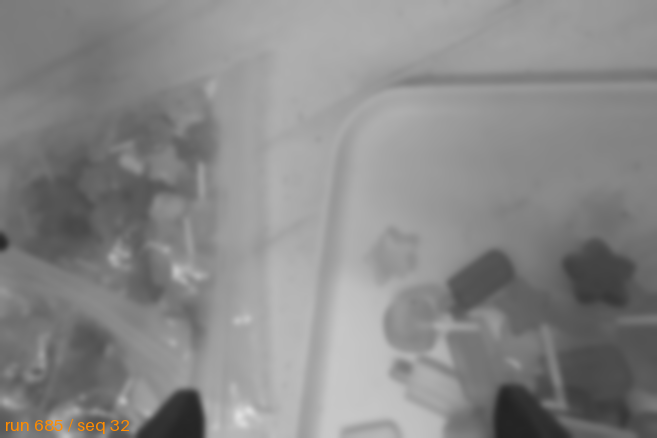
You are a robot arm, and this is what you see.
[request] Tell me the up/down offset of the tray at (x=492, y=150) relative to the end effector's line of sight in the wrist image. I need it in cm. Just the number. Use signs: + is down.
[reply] -1.5
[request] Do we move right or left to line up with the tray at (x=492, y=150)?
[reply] right
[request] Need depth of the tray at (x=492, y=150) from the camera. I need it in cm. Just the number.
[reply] 18.7
